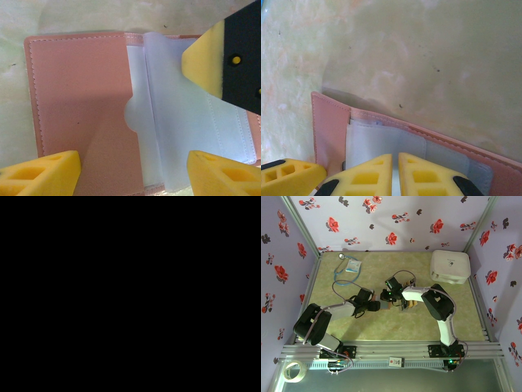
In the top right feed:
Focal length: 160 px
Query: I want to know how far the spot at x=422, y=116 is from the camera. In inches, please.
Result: ~3.5 in
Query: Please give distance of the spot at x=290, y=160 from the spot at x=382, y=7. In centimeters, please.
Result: ~15.4 cm
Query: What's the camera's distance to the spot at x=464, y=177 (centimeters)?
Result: ~6.4 cm
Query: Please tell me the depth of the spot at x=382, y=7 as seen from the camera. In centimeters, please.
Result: ~9.5 cm
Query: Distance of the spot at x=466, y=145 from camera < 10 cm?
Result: Yes
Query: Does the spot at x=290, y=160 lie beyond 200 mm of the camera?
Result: No
